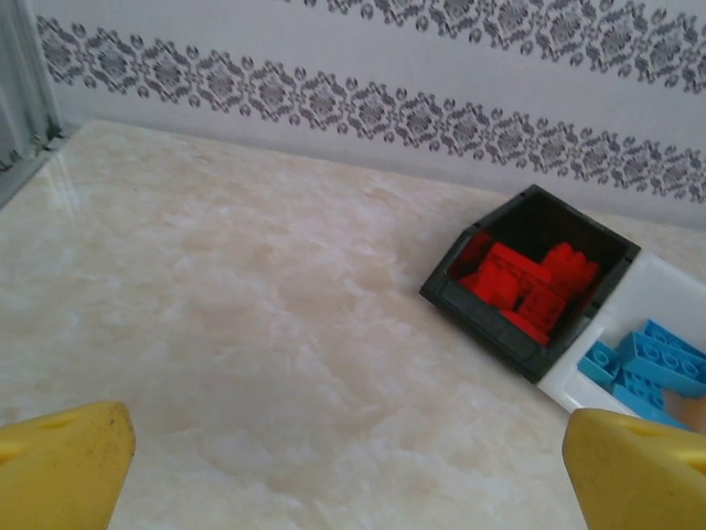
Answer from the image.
[request] Please tell me whether the light blue lego at (677, 370) or the black container is farther from the camera.
[reply] black container
[request] How wide must the gripper open to fit around the black container (centimetres)? Number only.
[reply] 11.9
[request] how far apart the light blue lego at (677, 370) and the black container at (535, 221)
Give it in centimetres. Number only.
[reply] 18.3
